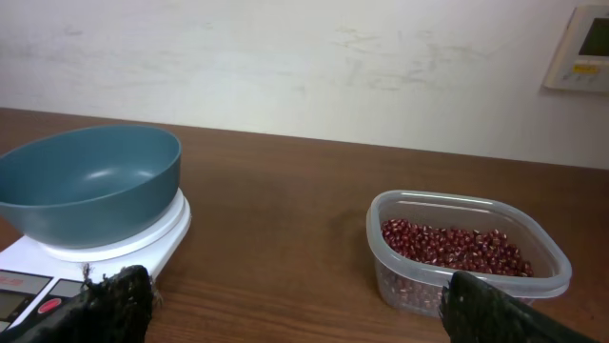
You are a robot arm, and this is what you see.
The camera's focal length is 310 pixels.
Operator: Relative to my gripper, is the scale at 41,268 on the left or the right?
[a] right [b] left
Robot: [b]
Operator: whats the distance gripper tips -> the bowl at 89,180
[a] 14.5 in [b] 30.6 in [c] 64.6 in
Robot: [a]
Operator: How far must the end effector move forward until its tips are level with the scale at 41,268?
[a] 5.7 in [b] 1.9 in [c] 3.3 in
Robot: [a]
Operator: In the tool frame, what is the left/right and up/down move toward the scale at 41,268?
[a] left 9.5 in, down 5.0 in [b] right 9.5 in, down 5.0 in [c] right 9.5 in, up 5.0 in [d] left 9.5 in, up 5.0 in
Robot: [a]
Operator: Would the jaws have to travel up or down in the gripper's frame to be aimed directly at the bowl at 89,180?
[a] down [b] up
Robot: [a]
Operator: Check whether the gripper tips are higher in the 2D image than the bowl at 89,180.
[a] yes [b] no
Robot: [b]
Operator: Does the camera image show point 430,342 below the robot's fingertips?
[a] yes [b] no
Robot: [a]
